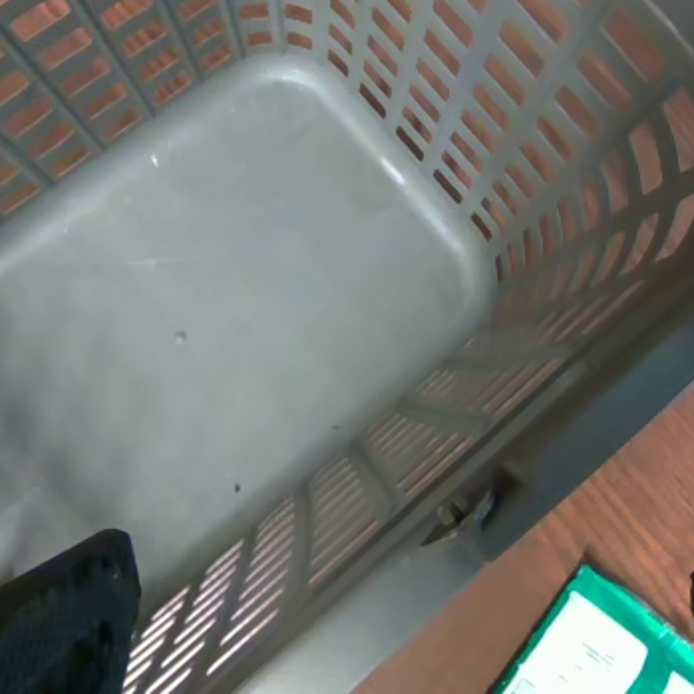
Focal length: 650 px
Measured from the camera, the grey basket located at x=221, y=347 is four hundred six millimetres away.
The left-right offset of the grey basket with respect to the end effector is one hundred twenty-one millimetres left.
